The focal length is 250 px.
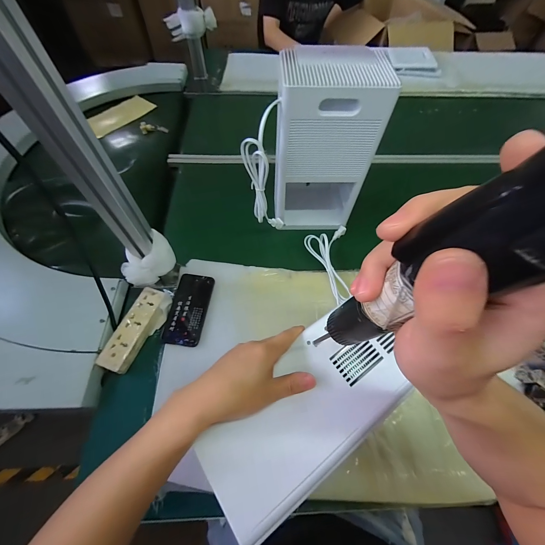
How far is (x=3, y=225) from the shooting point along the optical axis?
637 millimetres

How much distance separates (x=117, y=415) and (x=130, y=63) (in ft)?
7.586

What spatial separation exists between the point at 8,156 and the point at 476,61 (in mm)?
2272

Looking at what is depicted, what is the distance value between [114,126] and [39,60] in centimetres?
87.5

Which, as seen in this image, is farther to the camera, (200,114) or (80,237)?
(200,114)

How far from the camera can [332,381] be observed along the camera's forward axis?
1.015 feet

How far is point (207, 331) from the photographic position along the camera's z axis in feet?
1.738

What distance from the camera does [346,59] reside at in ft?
1.408

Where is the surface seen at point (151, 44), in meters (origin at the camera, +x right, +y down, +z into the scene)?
(-0.826, -1.558, 1.729)

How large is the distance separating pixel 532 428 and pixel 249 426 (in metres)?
0.248

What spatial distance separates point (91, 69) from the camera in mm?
1809

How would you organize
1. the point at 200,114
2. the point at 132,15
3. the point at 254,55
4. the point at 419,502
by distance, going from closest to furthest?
the point at 419,502, the point at 254,55, the point at 200,114, the point at 132,15

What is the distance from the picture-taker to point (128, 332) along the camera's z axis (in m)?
0.497

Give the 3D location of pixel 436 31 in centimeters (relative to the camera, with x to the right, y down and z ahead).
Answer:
(88.2, -130.0, 136.4)

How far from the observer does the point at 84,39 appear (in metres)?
1.678

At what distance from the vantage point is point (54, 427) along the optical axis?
44.76 inches

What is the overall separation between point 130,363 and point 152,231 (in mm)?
258

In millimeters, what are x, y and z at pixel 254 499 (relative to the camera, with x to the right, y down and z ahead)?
(-18, 229, 254)

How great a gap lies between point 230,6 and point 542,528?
8.109 feet

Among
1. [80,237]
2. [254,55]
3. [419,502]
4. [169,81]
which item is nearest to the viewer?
[419,502]

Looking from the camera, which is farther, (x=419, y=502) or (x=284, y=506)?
(x=419, y=502)

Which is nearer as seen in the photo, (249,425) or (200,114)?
(249,425)

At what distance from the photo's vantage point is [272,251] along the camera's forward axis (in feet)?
2.750
